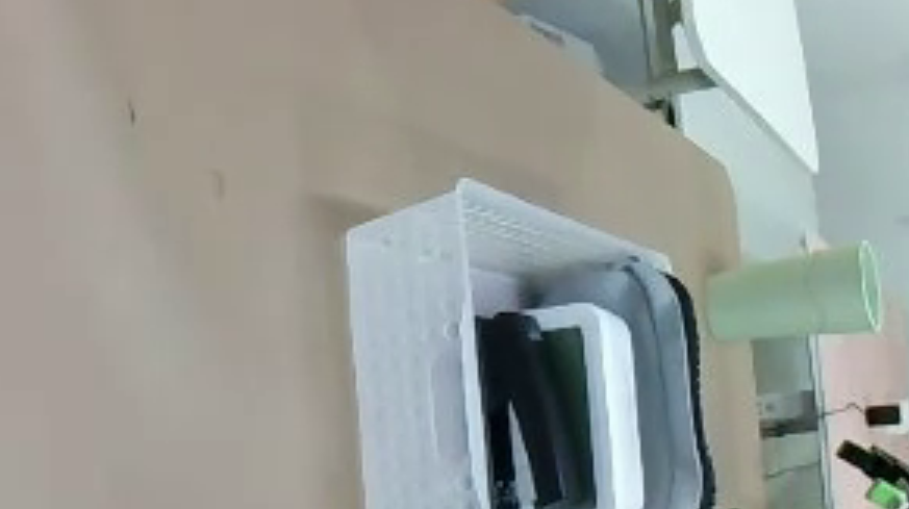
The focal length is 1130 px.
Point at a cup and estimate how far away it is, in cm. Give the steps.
Pixel: (823, 288)
Edge pixels: (787, 258), (798, 336)
Size in pixels = sqrt((798 - 787)**2 + (336 - 258)**2) = 79 px
Real size ~ 7.3 cm
Depth = focal length * real size / size in pixels = 1130 * 7.3 / 79 = 104.4 cm
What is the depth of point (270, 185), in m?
0.51
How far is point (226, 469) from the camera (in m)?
0.47
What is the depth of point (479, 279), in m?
0.67
